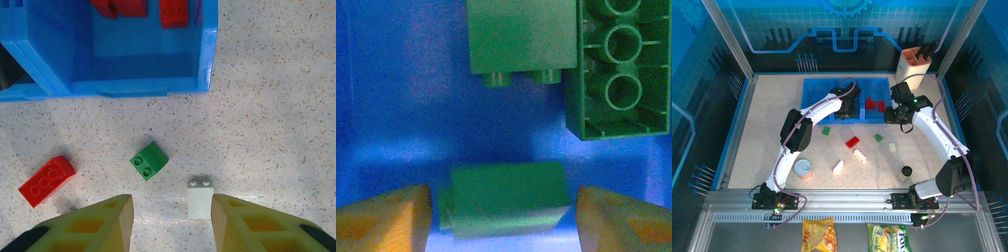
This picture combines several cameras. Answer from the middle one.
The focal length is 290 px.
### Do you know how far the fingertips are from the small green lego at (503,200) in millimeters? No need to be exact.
2 millimeters.

